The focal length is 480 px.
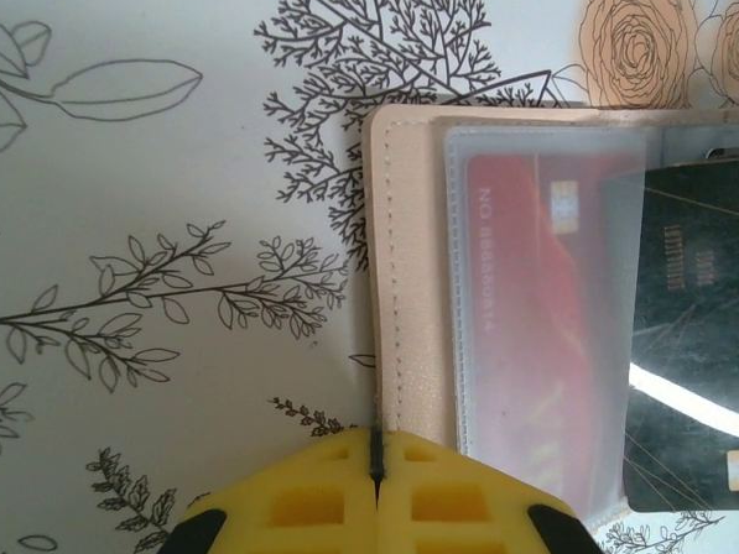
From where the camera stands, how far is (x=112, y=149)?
7.0 centimetres

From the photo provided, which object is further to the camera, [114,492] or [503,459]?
[503,459]

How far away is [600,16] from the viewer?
0.350 ft

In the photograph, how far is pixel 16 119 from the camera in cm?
6.5

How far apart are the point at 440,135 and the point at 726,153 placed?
3.39 inches

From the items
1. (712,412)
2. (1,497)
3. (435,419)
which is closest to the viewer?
(1,497)

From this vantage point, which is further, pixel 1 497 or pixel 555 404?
pixel 555 404

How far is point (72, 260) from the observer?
7.0 centimetres

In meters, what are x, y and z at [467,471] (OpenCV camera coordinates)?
(0.015, 0.029, 0.073)

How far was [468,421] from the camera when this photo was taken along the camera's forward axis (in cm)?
10.0

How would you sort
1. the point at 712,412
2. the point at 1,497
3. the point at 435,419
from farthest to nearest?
the point at 712,412, the point at 435,419, the point at 1,497

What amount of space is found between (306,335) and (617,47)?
9.6cm

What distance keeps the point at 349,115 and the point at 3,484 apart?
79 mm

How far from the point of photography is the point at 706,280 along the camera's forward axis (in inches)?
4.49

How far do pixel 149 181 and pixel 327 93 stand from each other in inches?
1.30

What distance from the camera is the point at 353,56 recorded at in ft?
0.276

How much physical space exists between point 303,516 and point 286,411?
19mm

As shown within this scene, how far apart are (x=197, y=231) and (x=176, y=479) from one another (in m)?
0.042

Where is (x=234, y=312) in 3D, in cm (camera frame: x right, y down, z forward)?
(-2.3, 0.6, 8.1)

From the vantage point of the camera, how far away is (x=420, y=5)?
8.8 centimetres

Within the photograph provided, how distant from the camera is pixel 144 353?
76 millimetres

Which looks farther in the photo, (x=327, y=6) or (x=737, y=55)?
(x=737, y=55)

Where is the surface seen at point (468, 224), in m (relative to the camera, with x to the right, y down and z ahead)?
(0.019, -0.010, 0.095)
